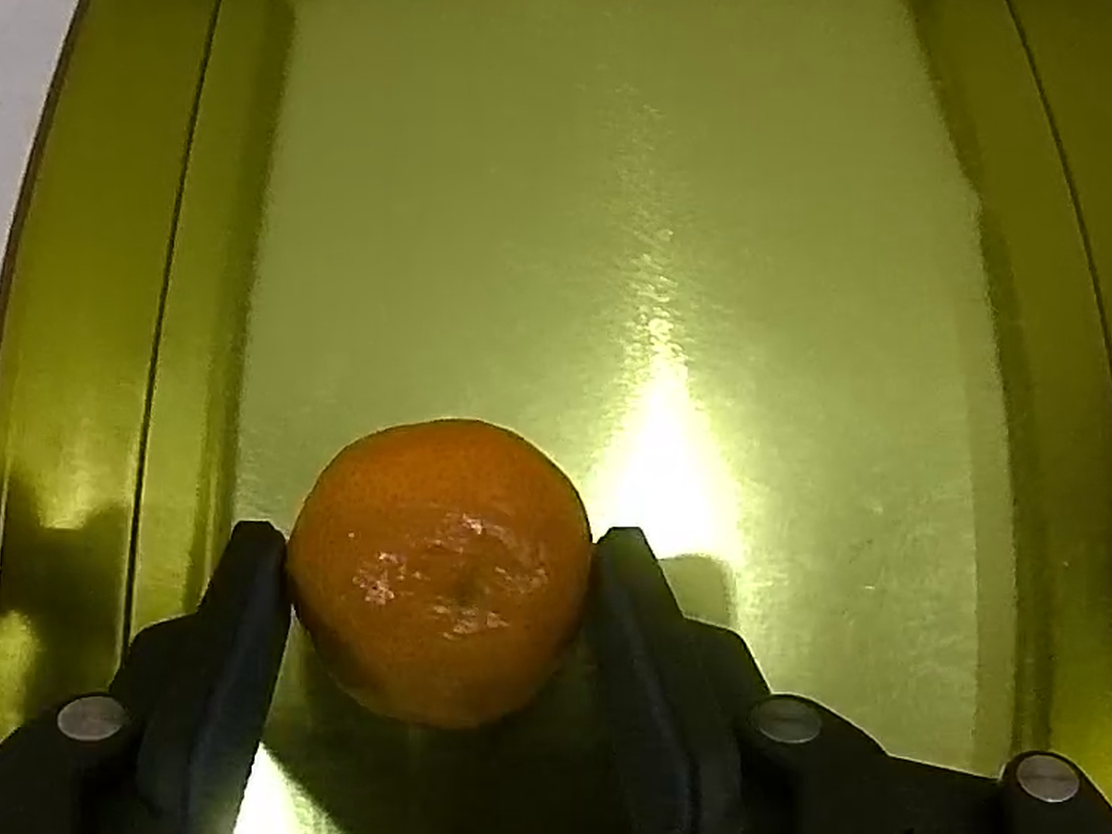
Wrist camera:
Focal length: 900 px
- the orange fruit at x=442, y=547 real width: 0.04 m
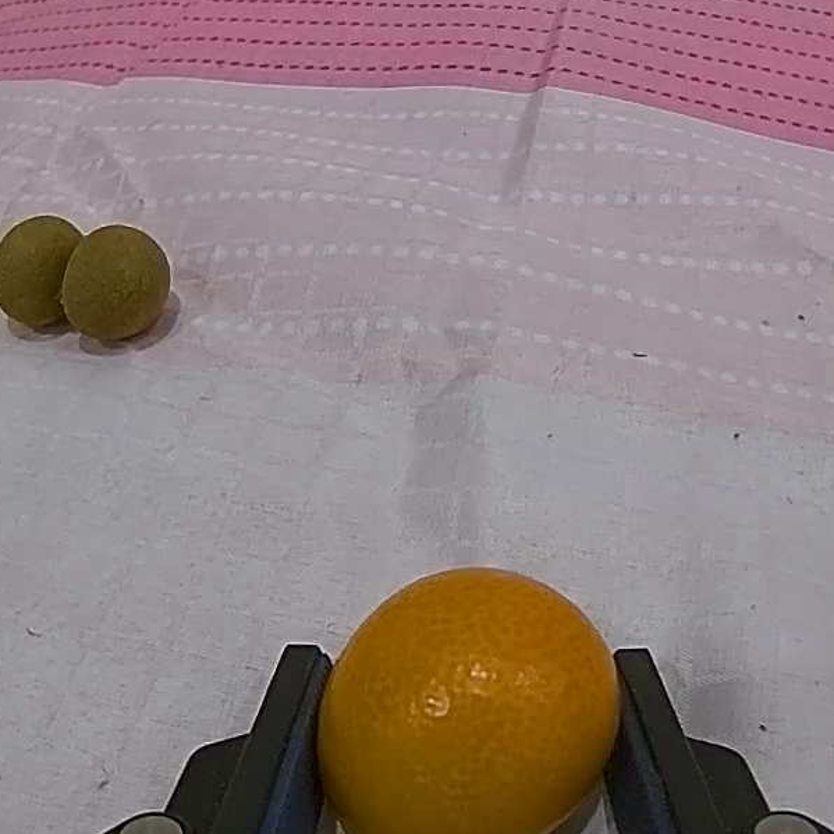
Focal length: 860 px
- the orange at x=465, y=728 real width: 0.04 m
